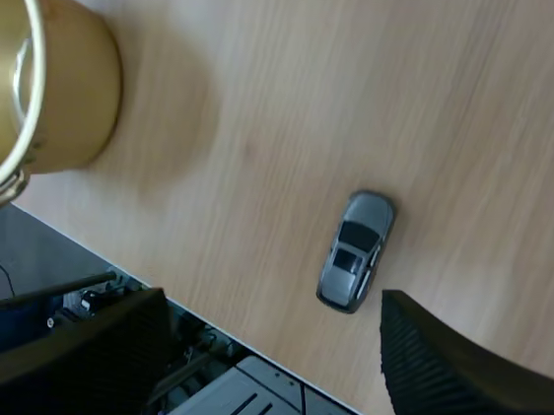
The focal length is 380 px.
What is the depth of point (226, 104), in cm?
24.9
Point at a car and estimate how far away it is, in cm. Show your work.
Position in the image: (347, 275)
Edge pixels: (335, 308), (377, 193)
Size in pixels = √((377 - 335)² + (308 - 193)²) = 122 px
True size ≈ 6.6 cm
Depth = focal length · true size / size in pixels = 380 · 6.6 / 122 = 20.6 cm
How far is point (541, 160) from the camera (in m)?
0.178
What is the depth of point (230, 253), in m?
0.253
